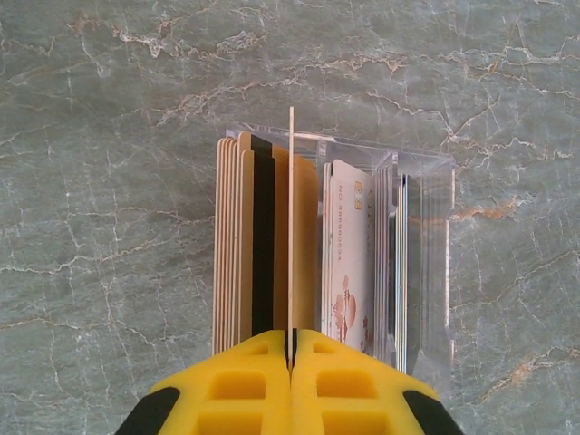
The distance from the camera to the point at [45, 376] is 15 centimetres.
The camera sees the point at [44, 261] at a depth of 15 centimetres.
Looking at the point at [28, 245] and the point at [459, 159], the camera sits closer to the point at [28, 245].
